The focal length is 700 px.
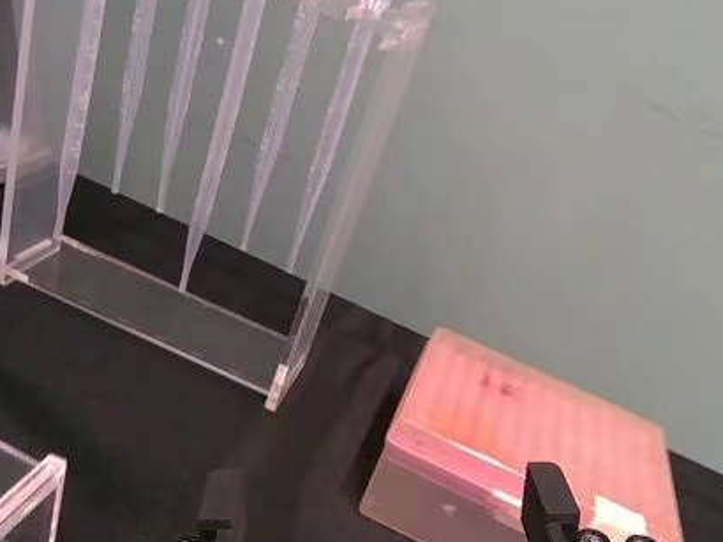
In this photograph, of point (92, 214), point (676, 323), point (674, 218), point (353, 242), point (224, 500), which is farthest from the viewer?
point (353, 242)

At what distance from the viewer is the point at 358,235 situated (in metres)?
0.75

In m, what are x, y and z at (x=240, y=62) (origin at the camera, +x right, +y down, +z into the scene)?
(-0.051, -0.087, 0.287)

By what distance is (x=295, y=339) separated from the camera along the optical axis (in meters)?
0.34

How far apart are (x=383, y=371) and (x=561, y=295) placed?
369 mm

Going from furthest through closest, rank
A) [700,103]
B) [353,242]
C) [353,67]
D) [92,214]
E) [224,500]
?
[353,242] → [700,103] → [92,214] → [353,67] → [224,500]

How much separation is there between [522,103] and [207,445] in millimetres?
458

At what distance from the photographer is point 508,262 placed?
28.19 inches

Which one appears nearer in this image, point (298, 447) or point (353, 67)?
point (353, 67)

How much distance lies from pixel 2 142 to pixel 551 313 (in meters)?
0.53

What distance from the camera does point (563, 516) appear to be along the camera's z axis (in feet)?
0.49

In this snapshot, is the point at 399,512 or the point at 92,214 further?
the point at 92,214

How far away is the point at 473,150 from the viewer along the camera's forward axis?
67.4cm

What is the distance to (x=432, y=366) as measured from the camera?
31.8cm

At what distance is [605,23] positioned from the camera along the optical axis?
59.4 cm

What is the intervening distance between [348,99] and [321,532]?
0.19m

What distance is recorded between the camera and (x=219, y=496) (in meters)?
0.15

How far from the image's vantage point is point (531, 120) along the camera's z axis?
64.7cm

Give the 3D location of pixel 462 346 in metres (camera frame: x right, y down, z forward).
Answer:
(0.048, 0.037, 0.337)

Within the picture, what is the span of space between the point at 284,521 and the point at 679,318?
523 mm

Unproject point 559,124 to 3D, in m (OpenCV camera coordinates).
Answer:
(0.181, -0.134, 0.641)

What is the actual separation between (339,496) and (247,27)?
20.8 cm
